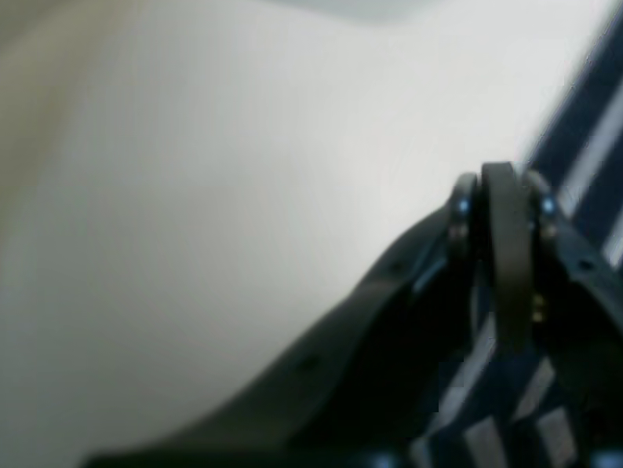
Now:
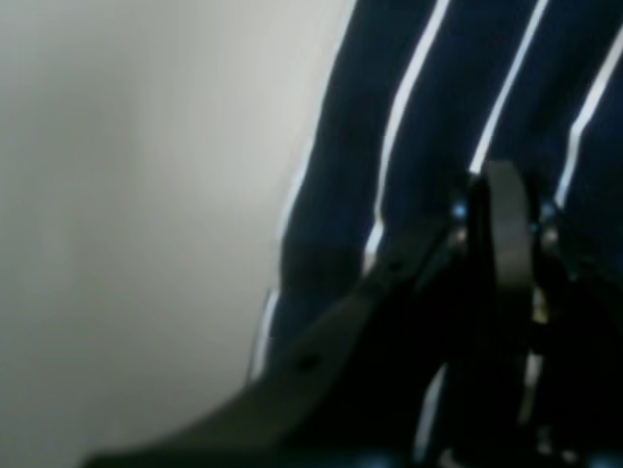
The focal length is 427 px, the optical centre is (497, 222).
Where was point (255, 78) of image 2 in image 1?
[334, 169]
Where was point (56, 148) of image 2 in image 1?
[162, 203]
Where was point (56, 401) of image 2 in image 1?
[115, 408]
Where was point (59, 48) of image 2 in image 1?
[180, 130]
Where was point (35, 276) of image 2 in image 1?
[121, 300]
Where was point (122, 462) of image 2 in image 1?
on the gripper
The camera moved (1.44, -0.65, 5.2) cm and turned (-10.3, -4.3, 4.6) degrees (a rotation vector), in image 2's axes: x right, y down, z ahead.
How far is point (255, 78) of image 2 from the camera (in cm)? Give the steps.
Same point in image 1: (334, 169)
Lens distortion: small
Corrected for the turn = (334, 169) rotated by (10.3, 4.3, -4.6) degrees = (358, 103)
Parallax in x = 358 - 255 = 103 px
Pixels from centre = 358 - 497 = -139 px
Depth = (focal length * move right - pixels from centre * move ahead) / parallax = (427 * 1.44 - (-139) * 5.2) / 103 = (614.88 - (-722.8)) / 103 = 1337.68 / 103 = 13.0 cm
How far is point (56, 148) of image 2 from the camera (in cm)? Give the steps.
Same point in image 1: (162, 203)
Lens distortion: too large to triangulate
Depth by eye: about 14.2 cm
